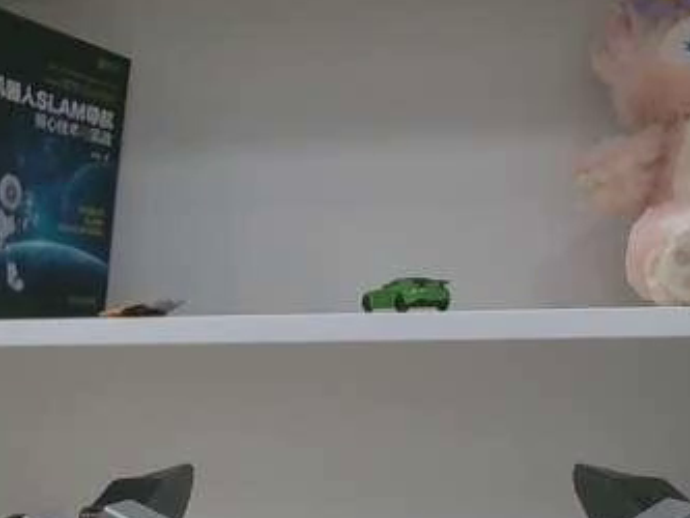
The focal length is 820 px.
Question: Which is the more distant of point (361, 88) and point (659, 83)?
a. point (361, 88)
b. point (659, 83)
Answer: a

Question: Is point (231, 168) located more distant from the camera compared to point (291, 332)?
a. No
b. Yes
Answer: b

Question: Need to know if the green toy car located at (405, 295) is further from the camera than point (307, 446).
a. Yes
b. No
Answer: b

